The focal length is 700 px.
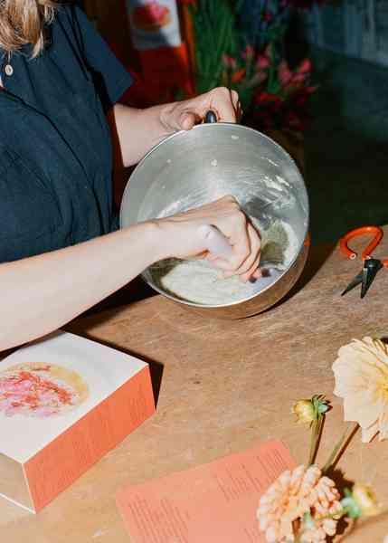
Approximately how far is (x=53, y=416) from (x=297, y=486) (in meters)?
0.29

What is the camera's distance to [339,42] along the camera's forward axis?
19.3 ft

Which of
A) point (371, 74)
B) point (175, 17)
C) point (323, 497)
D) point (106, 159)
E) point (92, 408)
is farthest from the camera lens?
point (371, 74)

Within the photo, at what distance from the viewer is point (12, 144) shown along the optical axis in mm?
1062

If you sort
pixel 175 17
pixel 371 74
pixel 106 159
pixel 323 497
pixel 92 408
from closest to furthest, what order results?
pixel 323 497 → pixel 92 408 → pixel 106 159 → pixel 175 17 → pixel 371 74

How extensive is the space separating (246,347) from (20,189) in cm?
40

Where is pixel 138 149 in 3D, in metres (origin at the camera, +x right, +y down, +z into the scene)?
(-0.11, -0.24, 1.41)

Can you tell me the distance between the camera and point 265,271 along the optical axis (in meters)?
1.00

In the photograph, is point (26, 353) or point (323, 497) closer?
point (323, 497)

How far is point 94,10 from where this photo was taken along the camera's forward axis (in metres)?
2.52

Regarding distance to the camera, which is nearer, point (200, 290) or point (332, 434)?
point (332, 434)

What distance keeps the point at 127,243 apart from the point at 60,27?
23.2 inches

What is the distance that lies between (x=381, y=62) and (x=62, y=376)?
512 cm

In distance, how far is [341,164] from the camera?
158 inches

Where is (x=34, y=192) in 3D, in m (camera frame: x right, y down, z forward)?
(-0.24, -0.12, 1.05)

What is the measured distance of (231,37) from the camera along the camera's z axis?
8.17 feet

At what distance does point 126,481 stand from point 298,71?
6.93ft

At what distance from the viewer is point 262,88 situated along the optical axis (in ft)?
8.53

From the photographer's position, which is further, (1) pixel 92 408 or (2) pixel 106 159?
(2) pixel 106 159

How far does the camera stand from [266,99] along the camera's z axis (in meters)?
2.49

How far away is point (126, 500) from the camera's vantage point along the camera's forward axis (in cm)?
78

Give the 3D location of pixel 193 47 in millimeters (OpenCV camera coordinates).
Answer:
(-3, -833, 2613)

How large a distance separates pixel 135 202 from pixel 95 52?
0.44m
